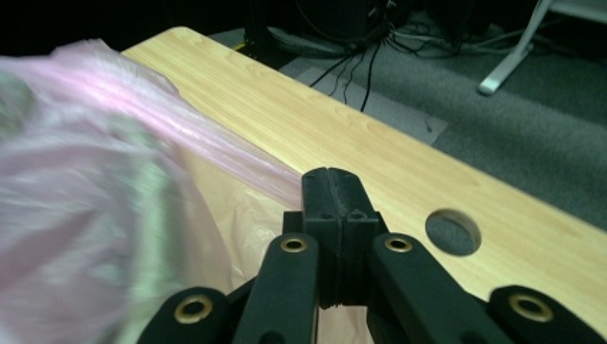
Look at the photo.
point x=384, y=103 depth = 54.9 inches
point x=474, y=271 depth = 10.4 inches
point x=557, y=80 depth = 56.9 inches
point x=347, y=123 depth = 15.0 inches
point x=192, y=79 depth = 17.8 inches
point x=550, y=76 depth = 57.8 inches
